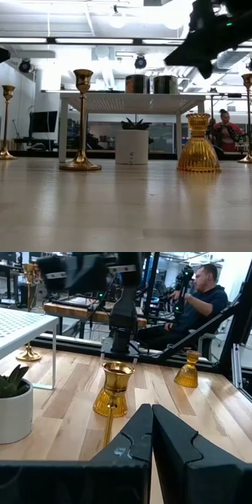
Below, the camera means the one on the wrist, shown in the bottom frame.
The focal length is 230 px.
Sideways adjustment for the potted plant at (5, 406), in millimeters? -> 185 mm left, approximately.
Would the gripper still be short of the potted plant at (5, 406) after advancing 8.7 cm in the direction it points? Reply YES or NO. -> YES.
